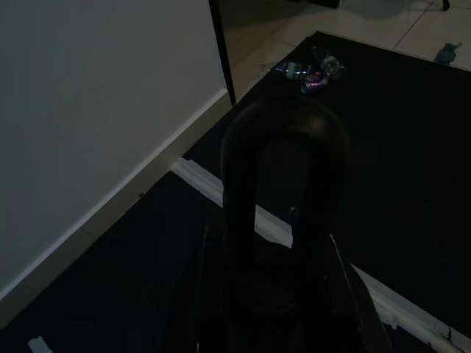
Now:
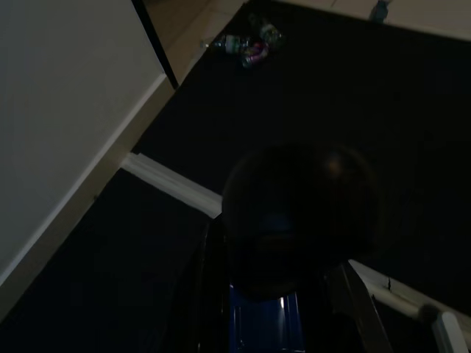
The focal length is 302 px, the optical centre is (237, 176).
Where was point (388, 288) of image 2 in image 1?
[448, 339]
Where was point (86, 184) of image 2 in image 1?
[136, 179]
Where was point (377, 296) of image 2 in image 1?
[432, 344]
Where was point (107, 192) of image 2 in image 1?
[154, 192]
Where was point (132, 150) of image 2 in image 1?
[183, 156]
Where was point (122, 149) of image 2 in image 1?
[174, 154]
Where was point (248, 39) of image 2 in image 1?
[309, 67]
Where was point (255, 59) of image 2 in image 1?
[314, 86]
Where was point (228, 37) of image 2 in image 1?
[290, 63]
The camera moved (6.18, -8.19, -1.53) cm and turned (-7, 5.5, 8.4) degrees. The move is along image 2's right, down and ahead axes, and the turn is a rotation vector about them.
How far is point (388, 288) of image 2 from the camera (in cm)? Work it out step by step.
In image 1: (448, 339)
Lens distortion: small
Corrected for the turn = (448, 339) rotated by (7, -5.5, -8.4) degrees = (415, 260)
Disparity in y = 260 - 288 = -28 px
Pixels from centre = 260 - 176 = 84 px
Depth = (focal length * move down - pixels from centre * move ahead) / disparity = (302 * (-8.19) - 84 * (-1.53)) / (-28) = (-2473.38 - (-128.52)) / (-28) = -2344.86 / (-28) = 83.7 cm
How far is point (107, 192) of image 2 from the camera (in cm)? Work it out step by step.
In image 1: (154, 192)
Lens distortion: small
Corrected for the turn = (154, 192) rotated by (7, -5.5, -8.4) degrees = (123, 170)
Disparity in y = 170 - 192 = -22 px
Pixels from centre = 170 - 176 = -6 px
Depth = (focal length * move down - pixels from centre * move ahead) / disparity = (302 * (-8.19) - (-6) * (-1.53)) / (-22) = (-2473.38 - 9.18) / (-22) = -2482.56 / (-22) = 112.8 cm
